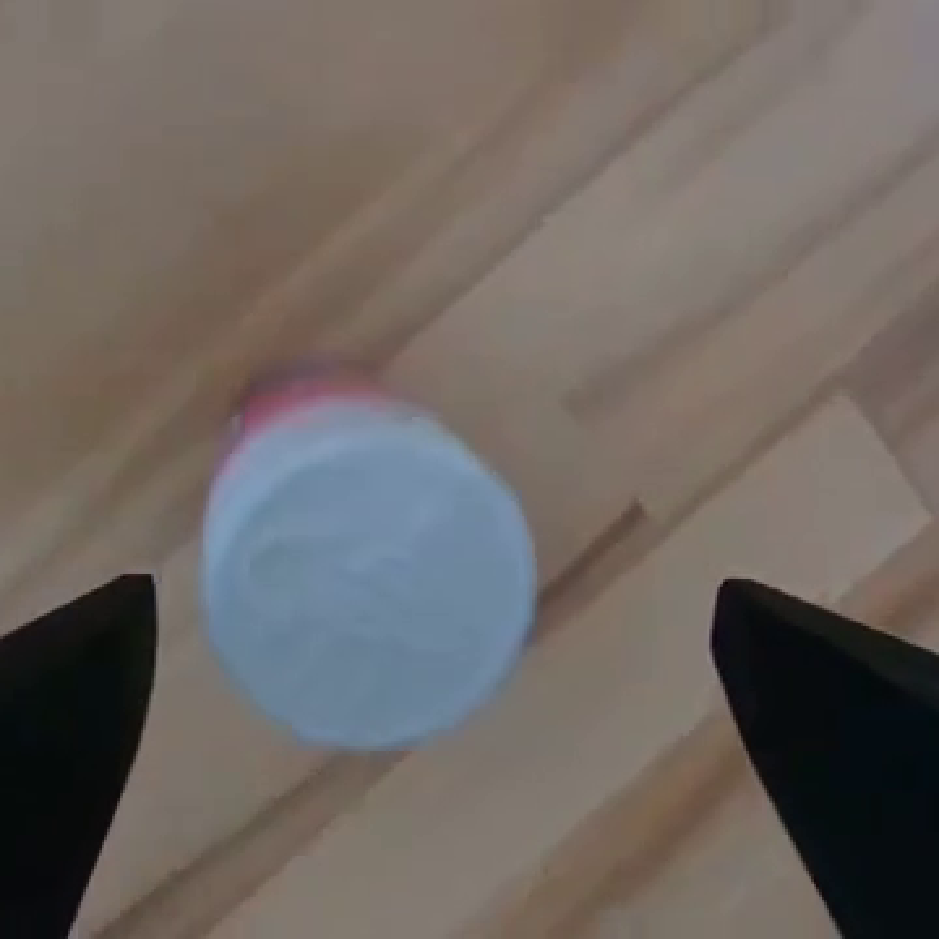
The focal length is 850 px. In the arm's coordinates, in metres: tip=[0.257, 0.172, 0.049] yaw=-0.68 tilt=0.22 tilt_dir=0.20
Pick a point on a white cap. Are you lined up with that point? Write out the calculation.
White cap: at (366, 543)
Going straight down, the gripper lands at: (454, 625)
Offset right in the picture ≈ -0.013 m
Offset up in the picture ≈ 0.015 m
Picture right, in the arm's axes = (cos(yaw), sin(yaw)) = (cos(-0.68), sin(-0.68)) = (0.778, -0.629)
Picture up, in the arm's axes = (-sin(yaw), cos(yaw)) = (0.629, 0.778)
Move = offset right × picture right + offset up × picture up = -0.013 × (0.778, -0.629) + 0.015 × (0.629, 0.778) = (-0.001, 0.020) m
Goal = tip + move = (0.257, 0.172) + (-0.001, 0.020) = (0.256, 0.192) m
Distance to move = √((-0.001)² + 0.020²) = 0.02002 m
Lined up (within 0.02 m)? 0.02002 ≥ 0.02, so no
